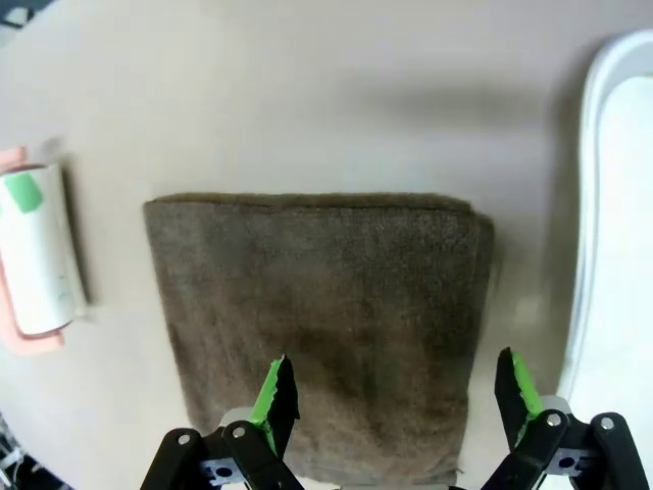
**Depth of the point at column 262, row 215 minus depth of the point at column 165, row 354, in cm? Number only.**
-5.7

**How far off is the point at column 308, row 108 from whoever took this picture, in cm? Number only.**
15.0

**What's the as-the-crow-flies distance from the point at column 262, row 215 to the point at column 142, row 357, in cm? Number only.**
14.5

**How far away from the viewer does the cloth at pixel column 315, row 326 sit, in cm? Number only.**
16.3

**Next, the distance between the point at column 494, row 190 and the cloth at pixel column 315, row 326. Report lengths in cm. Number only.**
9.5

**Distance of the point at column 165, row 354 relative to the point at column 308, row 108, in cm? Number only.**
16.8

